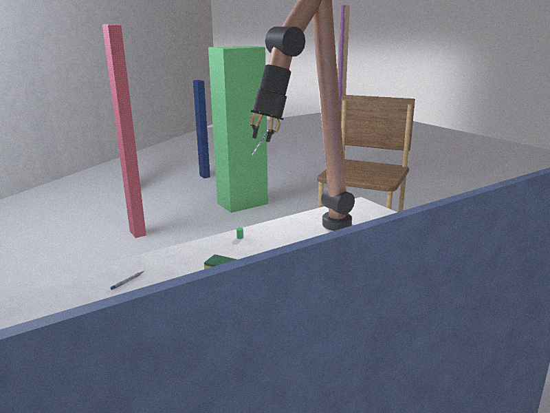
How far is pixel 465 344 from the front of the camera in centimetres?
103.7

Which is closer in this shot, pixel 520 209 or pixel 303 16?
pixel 520 209

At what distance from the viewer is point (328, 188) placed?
1.532 metres

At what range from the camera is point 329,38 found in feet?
4.308

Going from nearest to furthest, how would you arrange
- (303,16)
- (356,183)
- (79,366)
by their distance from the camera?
(79,366)
(303,16)
(356,183)

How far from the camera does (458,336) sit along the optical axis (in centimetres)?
101.1

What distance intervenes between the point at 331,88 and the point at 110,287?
812mm

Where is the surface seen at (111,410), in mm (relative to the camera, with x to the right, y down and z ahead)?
(-204, 255, 596)

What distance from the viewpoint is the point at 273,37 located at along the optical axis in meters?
1.254

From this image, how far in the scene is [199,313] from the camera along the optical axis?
62.4 cm

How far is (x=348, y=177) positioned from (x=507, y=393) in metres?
1.521

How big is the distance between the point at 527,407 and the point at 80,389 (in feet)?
4.164

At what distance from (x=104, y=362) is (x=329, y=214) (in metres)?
1.079

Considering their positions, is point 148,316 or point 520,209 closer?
point 148,316

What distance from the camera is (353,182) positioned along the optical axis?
2540mm

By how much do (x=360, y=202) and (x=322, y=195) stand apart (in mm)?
283

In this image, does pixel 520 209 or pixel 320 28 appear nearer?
pixel 520 209

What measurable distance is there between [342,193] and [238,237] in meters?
0.354

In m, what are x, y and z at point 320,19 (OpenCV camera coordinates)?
(0.122, -0.505, 1.291)

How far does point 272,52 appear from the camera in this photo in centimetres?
126.5

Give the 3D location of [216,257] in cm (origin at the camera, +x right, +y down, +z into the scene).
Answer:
(-16.4, 14.3, 133.1)

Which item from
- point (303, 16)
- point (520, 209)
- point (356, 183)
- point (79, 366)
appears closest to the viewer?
point (79, 366)

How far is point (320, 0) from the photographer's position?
126.2 cm
